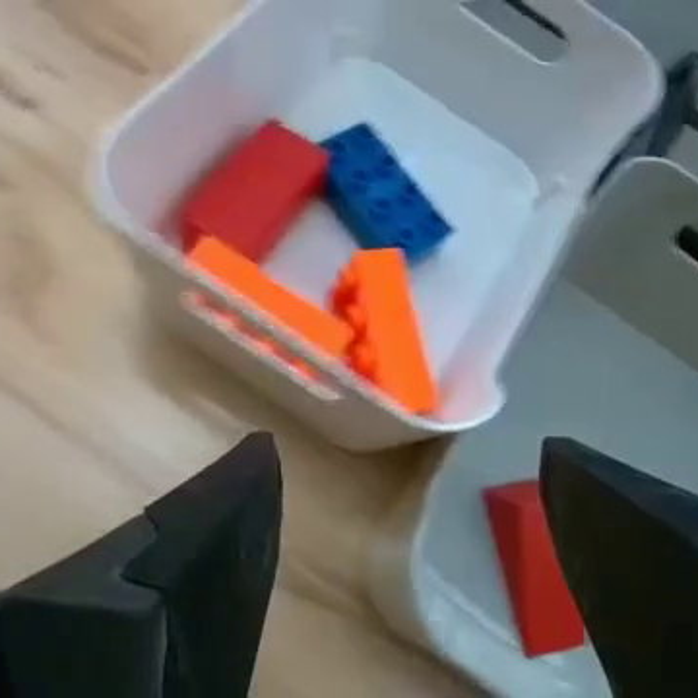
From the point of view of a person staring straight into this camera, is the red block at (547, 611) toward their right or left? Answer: left
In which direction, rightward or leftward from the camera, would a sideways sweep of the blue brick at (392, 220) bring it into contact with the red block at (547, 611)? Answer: rightward
